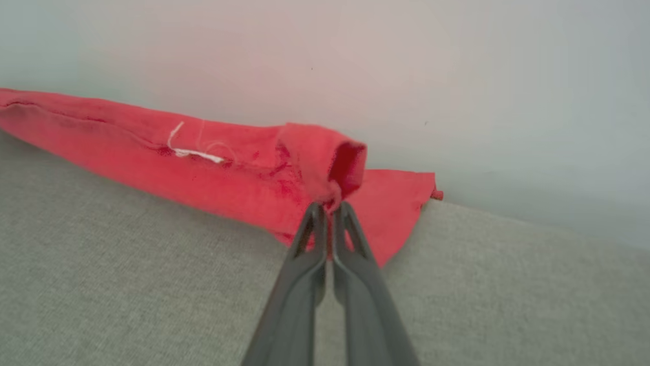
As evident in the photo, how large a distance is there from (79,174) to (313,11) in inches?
9.93

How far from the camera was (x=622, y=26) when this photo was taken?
23.4cm

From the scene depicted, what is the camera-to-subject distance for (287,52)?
0.327m

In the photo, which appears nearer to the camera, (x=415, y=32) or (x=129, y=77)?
(x=415, y=32)

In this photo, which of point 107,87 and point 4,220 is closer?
point 4,220

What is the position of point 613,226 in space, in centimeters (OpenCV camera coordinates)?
(34.5, 5.2, 36.8)

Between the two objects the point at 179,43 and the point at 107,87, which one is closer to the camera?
the point at 179,43

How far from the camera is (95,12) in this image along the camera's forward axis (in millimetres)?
358

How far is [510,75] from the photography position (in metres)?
0.283

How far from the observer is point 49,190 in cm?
25.6

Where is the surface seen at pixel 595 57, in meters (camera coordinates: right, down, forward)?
(0.220, -0.102, 0.254)

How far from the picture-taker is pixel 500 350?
0.590ft

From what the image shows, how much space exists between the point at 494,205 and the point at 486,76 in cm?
17.5

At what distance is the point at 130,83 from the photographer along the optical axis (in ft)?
1.383

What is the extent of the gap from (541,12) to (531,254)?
0.185 metres

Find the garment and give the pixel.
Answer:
(171, 158)

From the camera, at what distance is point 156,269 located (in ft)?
0.682

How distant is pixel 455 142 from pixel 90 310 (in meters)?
0.348
